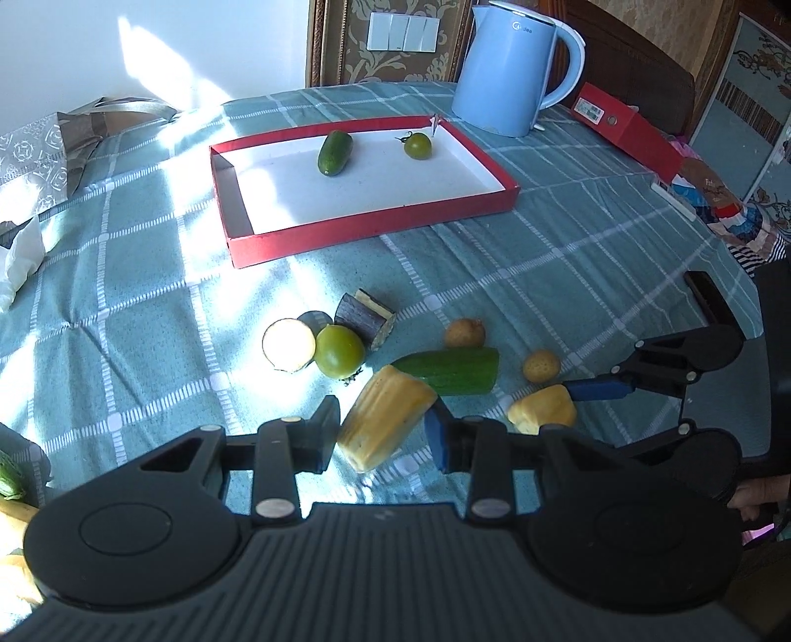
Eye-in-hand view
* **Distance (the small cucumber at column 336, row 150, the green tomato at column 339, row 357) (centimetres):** 25.4
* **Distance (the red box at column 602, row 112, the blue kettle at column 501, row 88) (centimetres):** 32.5
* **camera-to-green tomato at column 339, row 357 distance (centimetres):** 23.6
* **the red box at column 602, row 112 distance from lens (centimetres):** 61.6
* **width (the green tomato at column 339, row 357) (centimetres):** 3.3
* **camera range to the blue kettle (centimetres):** 49.5
